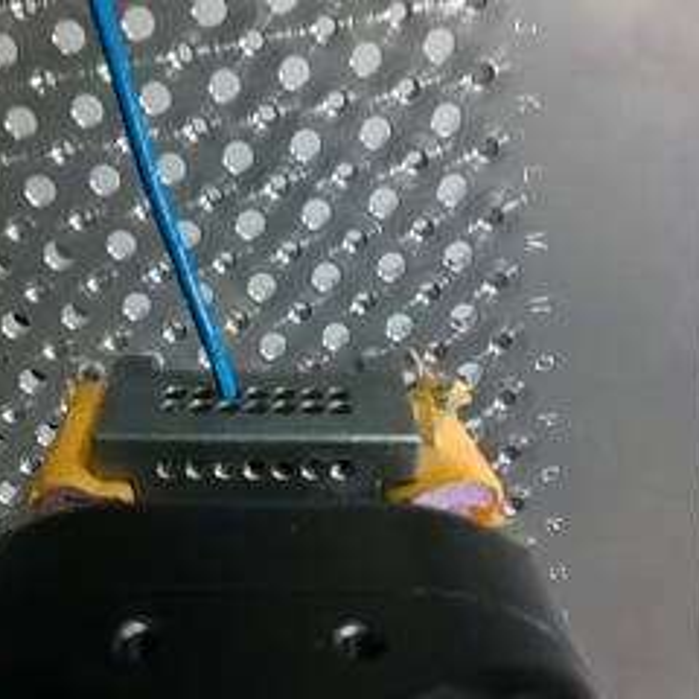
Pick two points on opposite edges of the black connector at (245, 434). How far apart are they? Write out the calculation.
Real size ≈ 4.5 cm
Edges: (96, 426), (421, 445)
Apparent size = sqrt((421 - 96)^2 + (445 - 426)^2) = 326 px
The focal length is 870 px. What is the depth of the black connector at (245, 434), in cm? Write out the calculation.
Depth = focal length * real size / apparent size = 870 * 4.5 / 326 = 12.0 cm
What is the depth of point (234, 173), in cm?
25.7
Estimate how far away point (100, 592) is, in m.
0.076
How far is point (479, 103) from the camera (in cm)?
24.5
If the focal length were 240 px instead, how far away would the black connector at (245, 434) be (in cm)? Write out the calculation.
Depth = focal length * real size / apparent size = 240 * 4.5 / 326 = 3.3 cm
